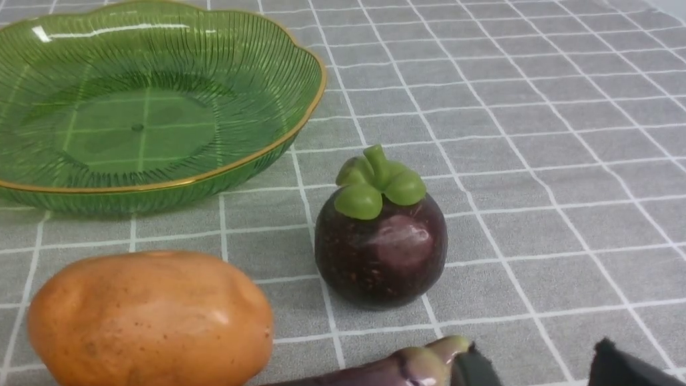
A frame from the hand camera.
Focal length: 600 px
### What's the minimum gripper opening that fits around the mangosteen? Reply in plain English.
Best guess: 60mm.

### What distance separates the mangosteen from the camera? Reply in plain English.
Roughly 249mm from the viewpoint.

